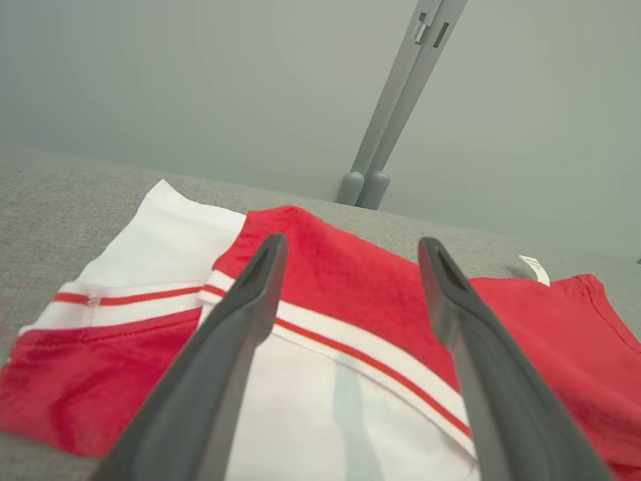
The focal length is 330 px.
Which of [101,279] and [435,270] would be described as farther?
[101,279]

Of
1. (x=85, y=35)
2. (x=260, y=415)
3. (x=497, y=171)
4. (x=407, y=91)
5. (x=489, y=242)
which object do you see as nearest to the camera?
(x=260, y=415)

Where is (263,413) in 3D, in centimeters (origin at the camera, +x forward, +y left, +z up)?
(13.4, 2.3, -7.0)

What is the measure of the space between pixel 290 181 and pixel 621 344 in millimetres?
474

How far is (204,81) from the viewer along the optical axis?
0.44 meters

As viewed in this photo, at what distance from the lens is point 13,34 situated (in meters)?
0.38

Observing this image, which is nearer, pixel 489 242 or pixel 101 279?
pixel 101 279

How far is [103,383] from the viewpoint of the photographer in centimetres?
12.1

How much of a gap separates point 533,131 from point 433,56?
24.8cm

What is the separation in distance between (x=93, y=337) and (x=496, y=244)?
331 millimetres

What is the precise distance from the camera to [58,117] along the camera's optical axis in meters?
0.45

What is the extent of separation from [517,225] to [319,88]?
552 millimetres

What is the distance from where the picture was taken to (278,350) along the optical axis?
5.98 inches

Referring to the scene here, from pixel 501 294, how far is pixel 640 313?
0.19 meters

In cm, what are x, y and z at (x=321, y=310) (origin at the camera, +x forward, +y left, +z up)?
(16.1, -0.1, -3.4)

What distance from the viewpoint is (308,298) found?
164mm

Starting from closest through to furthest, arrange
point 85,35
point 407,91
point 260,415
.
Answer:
point 260,415
point 85,35
point 407,91

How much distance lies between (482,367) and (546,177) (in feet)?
2.35

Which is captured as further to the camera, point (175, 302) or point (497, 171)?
point (497, 171)

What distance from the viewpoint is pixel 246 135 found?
0.50m

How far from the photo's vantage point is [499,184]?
0.62 m

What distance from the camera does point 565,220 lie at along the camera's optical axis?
2.362 ft

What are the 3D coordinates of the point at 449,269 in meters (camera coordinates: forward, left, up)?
(0.085, -0.034, -0.008)
